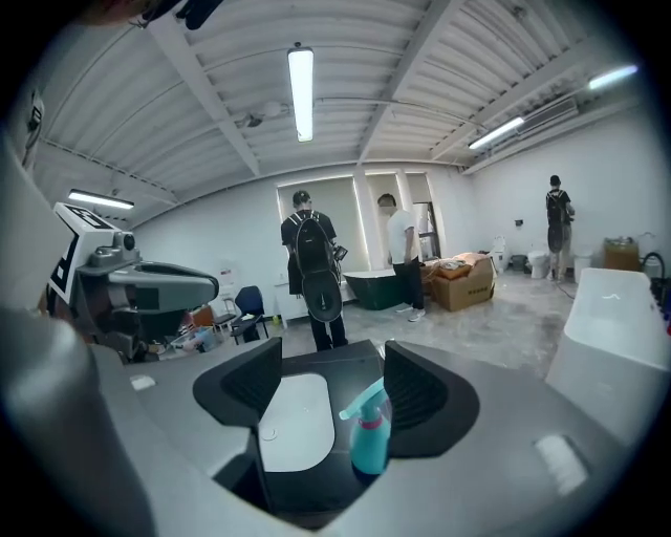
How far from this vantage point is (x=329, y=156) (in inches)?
99.90

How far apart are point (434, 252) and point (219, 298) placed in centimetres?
477.8

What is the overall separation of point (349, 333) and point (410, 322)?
2.621 feet

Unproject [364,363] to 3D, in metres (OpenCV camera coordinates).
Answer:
(0.093, 0.326, 0.469)

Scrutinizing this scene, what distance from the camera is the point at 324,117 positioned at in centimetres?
164.8

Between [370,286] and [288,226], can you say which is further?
[370,286]

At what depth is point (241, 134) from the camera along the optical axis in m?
1.533

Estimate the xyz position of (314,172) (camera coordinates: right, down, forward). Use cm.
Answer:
(-42.3, -176.4, 276.9)

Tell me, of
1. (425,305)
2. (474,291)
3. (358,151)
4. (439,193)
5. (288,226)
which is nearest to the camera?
(288,226)

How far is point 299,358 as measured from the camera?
0.542m

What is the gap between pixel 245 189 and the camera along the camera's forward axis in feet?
8.490

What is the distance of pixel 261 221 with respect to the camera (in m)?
2.669

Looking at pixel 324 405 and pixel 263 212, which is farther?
pixel 263 212

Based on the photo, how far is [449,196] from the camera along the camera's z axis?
3109 mm

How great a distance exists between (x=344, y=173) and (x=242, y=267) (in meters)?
2.629

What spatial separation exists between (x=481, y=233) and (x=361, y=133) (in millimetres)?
3791

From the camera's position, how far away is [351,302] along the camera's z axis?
287.0 cm
